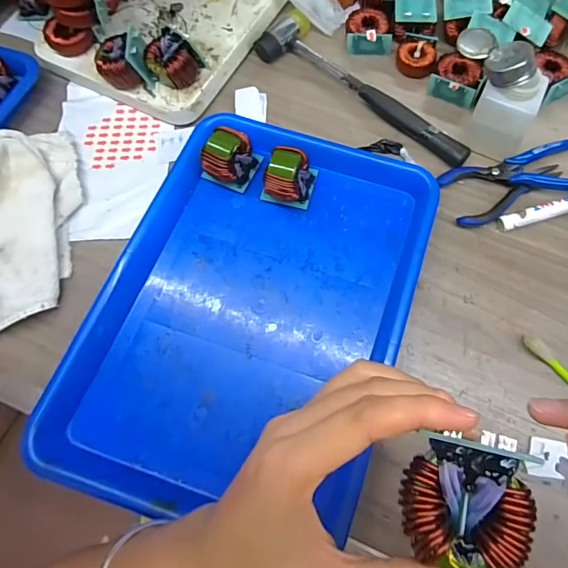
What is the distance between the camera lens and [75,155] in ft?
1.517

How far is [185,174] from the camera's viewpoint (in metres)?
0.424

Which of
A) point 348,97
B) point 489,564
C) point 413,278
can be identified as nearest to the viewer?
point 489,564

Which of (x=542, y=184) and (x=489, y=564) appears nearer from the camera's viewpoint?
(x=489, y=564)

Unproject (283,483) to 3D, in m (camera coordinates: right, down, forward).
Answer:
(0.002, 0.071, 0.172)

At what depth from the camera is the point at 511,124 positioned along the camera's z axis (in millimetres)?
344

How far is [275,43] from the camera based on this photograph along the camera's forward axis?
0.457 metres

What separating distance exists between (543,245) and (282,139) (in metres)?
0.275

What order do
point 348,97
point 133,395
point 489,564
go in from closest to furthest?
point 489,564 < point 133,395 < point 348,97

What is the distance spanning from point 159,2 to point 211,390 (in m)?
0.430

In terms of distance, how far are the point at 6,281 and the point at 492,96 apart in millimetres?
450

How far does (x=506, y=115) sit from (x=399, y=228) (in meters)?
0.142

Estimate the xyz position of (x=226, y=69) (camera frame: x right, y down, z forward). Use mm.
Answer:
(-61, -236, 457)

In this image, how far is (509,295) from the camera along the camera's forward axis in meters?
0.366

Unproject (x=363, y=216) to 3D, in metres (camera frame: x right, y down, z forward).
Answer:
(0.078, -0.067, 0.404)

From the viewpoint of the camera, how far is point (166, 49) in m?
0.418

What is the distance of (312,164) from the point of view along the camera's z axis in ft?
1.370

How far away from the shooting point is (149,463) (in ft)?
1.256

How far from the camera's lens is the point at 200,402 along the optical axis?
1.258 feet

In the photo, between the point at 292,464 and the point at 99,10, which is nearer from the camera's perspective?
the point at 292,464

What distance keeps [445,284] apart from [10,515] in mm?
1239
